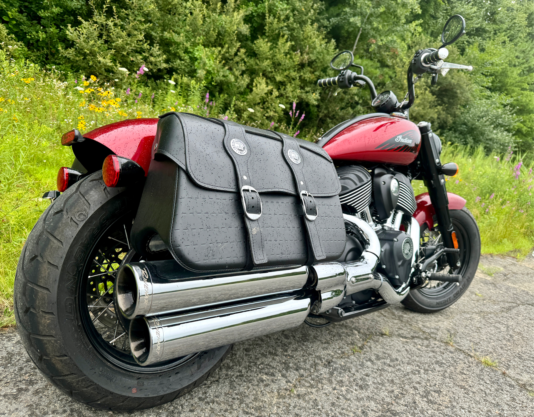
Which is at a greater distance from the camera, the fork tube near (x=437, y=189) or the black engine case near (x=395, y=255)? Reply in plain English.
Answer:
Looks like the fork tube.
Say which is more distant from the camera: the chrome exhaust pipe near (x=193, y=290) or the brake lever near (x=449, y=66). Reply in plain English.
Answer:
That's the brake lever.
